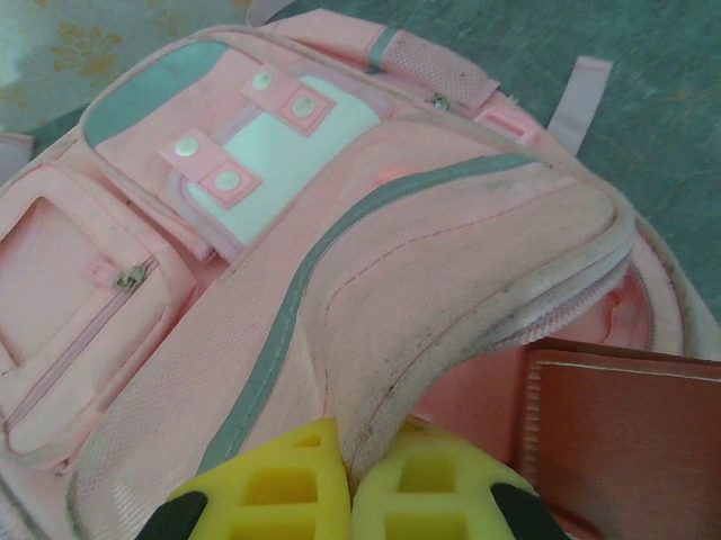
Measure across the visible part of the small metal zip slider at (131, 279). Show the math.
Real size ≈ 1.7 cm
Opposite edges: (114, 287), (146, 273)
Size in the image = sqrt((146 - 114)^2 + (287 - 273)^2) = 35 px
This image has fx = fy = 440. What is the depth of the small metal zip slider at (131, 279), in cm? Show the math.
Distance = focal length * real size / size in the image = 440 * 1.7 / 35 = 21.4 cm
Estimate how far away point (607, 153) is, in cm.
31.5
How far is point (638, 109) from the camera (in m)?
0.323
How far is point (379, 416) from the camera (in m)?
0.072
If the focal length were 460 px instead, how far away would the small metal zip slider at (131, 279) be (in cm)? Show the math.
Distance = focal length * real size / size in the image = 460 * 1.7 / 35 = 22.3 cm
